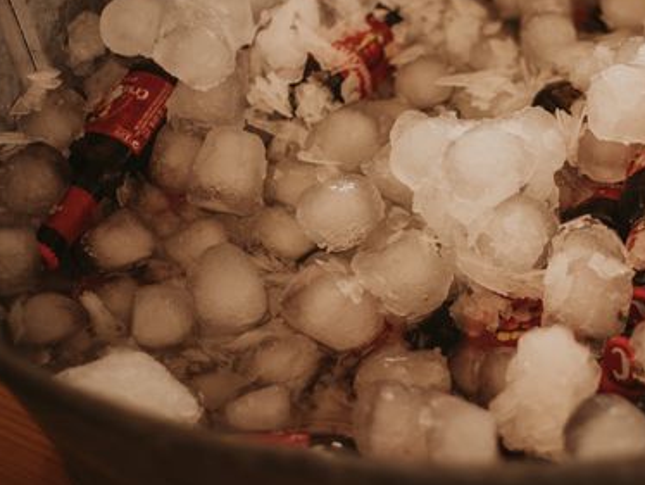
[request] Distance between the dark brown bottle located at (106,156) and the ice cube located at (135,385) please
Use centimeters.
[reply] Estimated: 22.4 cm.
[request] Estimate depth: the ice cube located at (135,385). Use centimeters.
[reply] It's about 89.2 cm away.
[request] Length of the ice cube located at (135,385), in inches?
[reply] Around 3.1 in, longest side.
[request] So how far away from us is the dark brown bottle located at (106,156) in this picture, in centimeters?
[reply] Approximately 106.8 cm.
